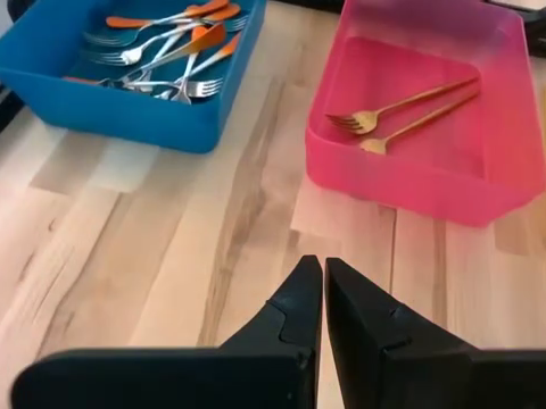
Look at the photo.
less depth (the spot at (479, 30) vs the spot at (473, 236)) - the spot at (473, 236)
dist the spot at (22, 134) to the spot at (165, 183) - 5.6 inches
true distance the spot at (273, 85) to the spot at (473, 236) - 9.7 inches
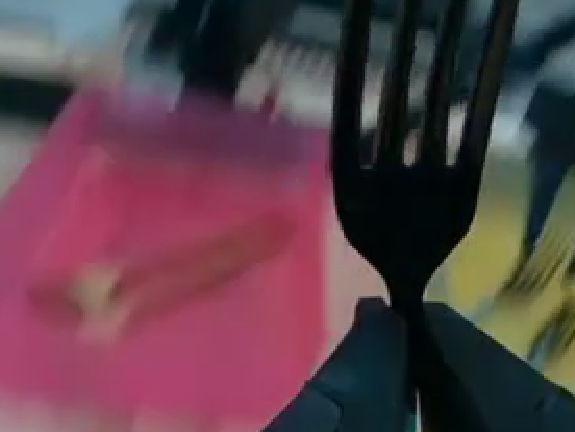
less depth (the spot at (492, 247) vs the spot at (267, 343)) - the spot at (267, 343)
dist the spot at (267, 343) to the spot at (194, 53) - 9.9 inches
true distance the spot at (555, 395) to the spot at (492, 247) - 19.7 inches
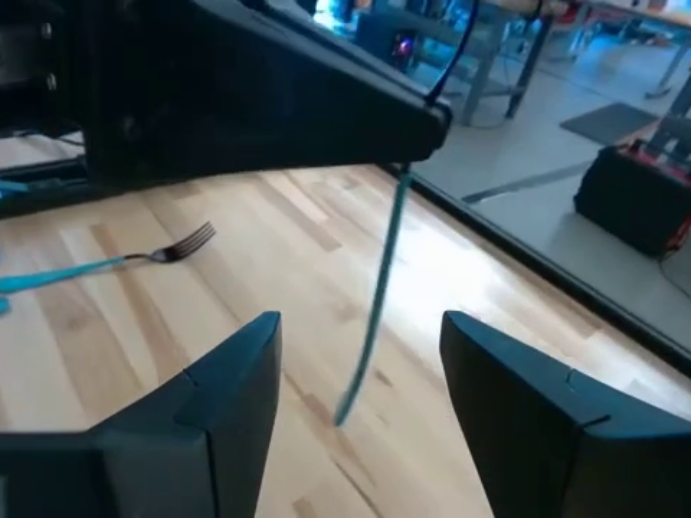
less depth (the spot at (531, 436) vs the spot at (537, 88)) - the spot at (531, 436)
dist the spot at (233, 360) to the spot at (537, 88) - 203.8 inches
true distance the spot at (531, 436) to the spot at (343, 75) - 3.1 inches
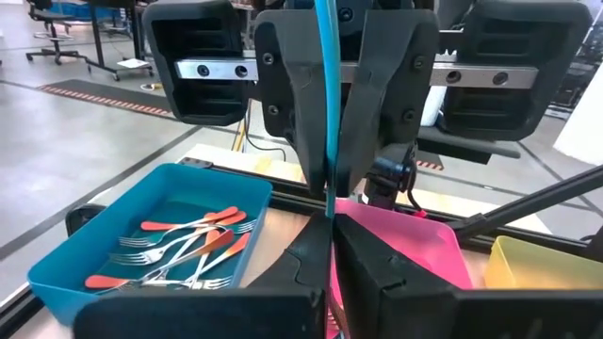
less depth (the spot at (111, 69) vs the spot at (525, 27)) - the spot at (525, 27)
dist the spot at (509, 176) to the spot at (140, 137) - 136.0 inches
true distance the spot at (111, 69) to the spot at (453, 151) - 172.4 inches
